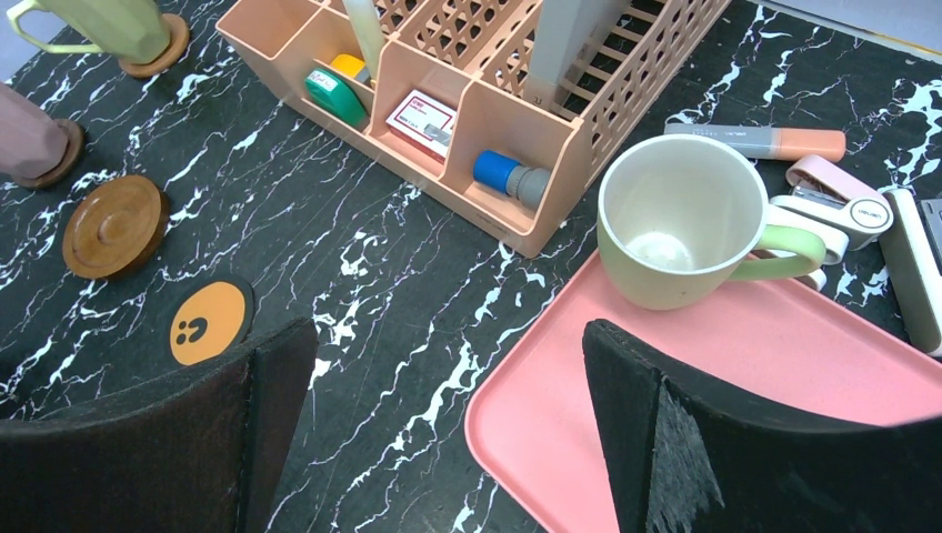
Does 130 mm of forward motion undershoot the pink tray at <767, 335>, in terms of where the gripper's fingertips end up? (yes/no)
No

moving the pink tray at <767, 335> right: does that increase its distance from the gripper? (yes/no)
Yes

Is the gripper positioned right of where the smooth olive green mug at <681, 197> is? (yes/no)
No

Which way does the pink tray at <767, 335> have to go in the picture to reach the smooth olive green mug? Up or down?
Up

